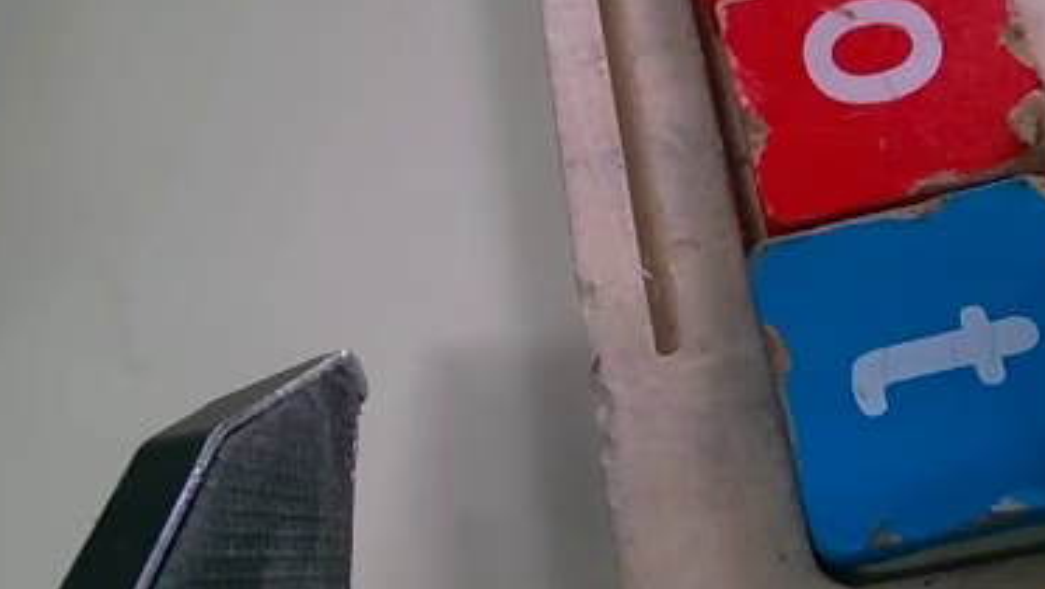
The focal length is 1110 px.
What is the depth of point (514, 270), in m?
0.123
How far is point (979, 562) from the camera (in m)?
0.096
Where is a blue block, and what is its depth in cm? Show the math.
Pixel: (953, 371)
Edges: (917, 208), (997, 555)
Apparent size = sqrt((997 - 917)^2 + (555 - 208)^2) = 356 px
Actual size: about 3.3 cm
Depth = focal length * actual size / apparent size = 1110 * 3.3 / 356 = 10.3 cm
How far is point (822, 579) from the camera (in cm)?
9.8
